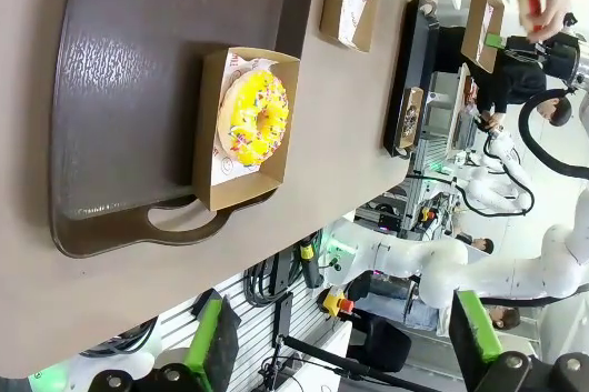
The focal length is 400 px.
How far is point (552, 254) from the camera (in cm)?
86.2
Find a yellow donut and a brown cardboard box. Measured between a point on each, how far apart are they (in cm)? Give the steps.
Yellow donut: pixel (252, 117), depth: about 36.6 cm
Brown cardboard box: pixel (232, 192), depth: about 38.3 cm
Gap across the image: about 7.5 cm
Depth gap = 38.3 - 36.6 = 1.7 cm
Straight-line distance = sqrt(gap across the image^2 + depth gap^2) = sqrt(7.5^2 + 1.7^2) = 7.7 cm
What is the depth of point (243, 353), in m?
0.830
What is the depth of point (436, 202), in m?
2.982
